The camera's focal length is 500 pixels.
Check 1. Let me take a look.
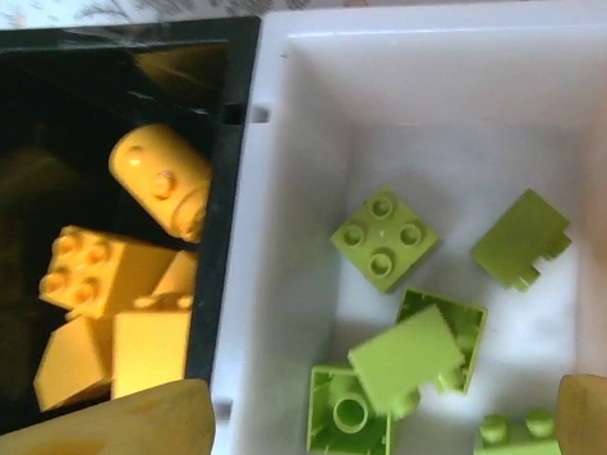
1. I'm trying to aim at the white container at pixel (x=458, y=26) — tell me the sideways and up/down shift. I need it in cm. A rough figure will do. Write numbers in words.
Right: two centimetres; up: six centimetres.
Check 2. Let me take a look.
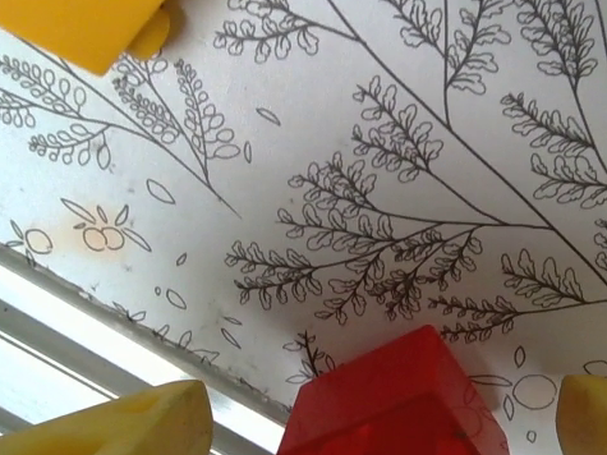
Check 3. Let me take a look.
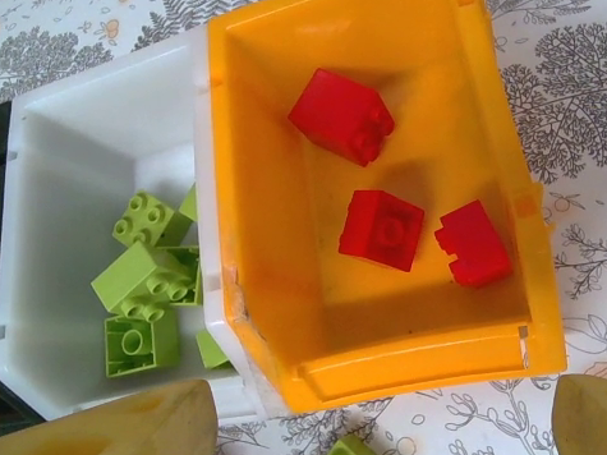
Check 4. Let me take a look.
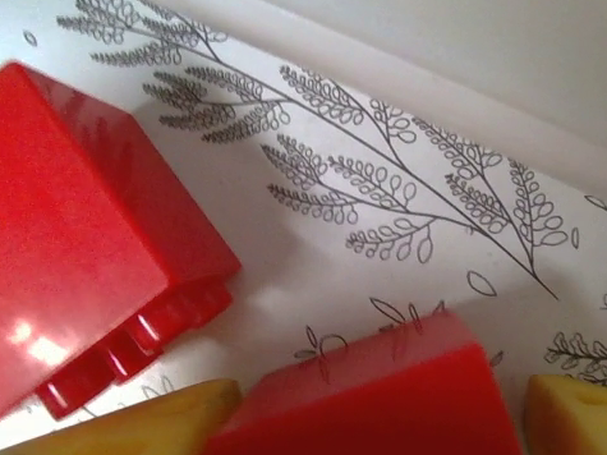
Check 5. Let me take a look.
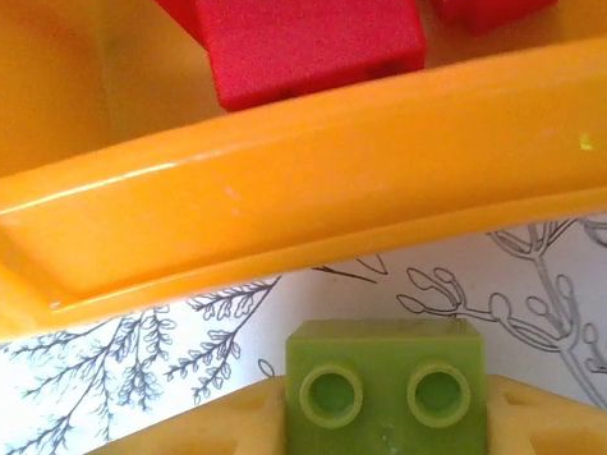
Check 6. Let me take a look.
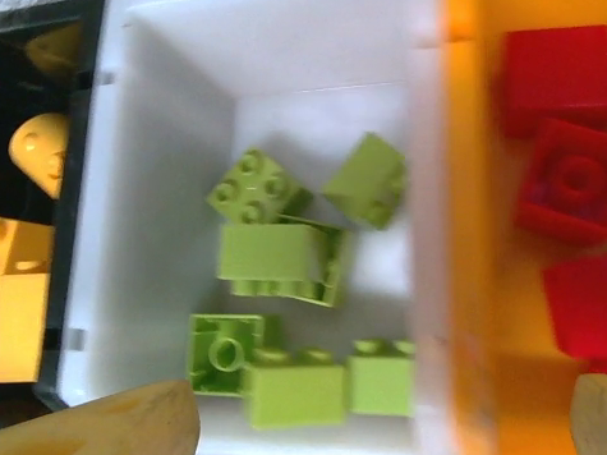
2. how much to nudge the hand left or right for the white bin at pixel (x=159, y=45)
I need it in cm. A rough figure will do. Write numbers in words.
Left: eight centimetres.
